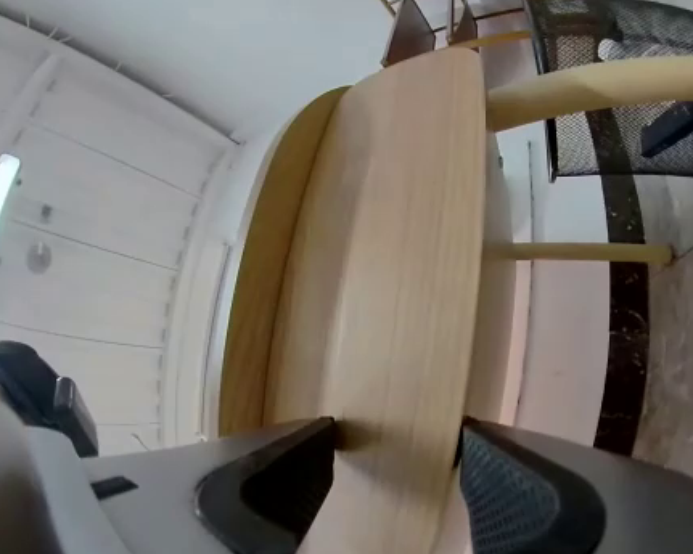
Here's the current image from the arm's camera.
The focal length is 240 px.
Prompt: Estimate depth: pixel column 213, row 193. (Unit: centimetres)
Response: 223.9 centimetres

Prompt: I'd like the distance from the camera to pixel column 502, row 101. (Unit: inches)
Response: 4.9 inches

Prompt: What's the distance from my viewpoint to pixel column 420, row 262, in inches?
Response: 3.7 inches

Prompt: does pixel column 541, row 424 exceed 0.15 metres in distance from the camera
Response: yes

